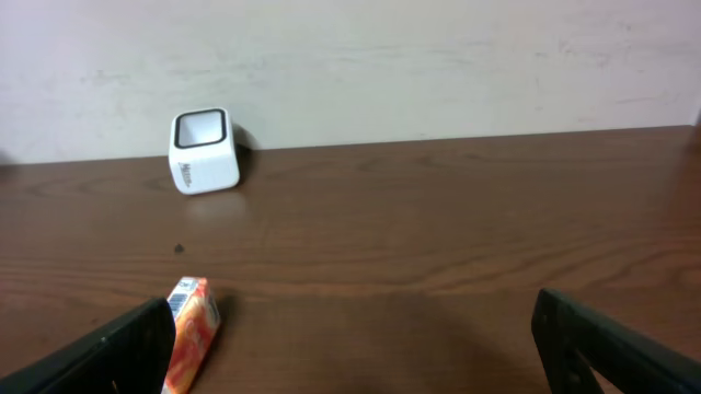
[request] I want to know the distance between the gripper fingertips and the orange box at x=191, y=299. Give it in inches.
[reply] 7.9 in
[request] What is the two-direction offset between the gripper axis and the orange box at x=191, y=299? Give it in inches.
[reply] left 4.5 in, down 4.1 in
